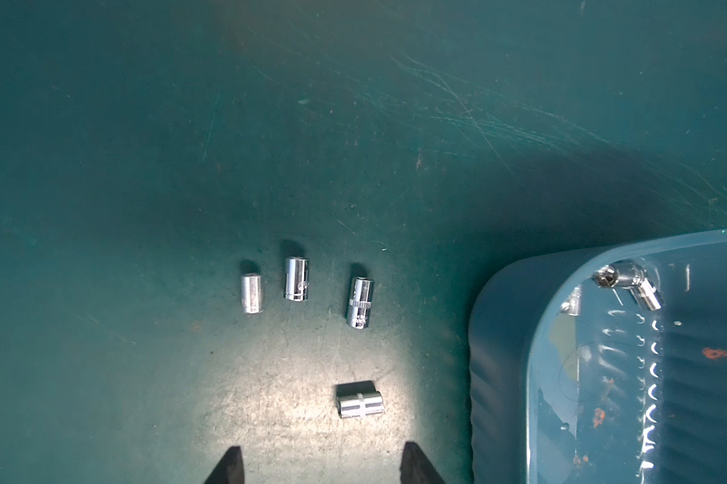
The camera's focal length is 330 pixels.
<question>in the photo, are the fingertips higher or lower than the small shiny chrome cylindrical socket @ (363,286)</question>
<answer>lower</answer>
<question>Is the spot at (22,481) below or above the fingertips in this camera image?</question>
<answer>below</answer>
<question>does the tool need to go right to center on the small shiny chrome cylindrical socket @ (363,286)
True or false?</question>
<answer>true</answer>
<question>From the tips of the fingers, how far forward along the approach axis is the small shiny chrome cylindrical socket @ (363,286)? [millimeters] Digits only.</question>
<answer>88</answer>
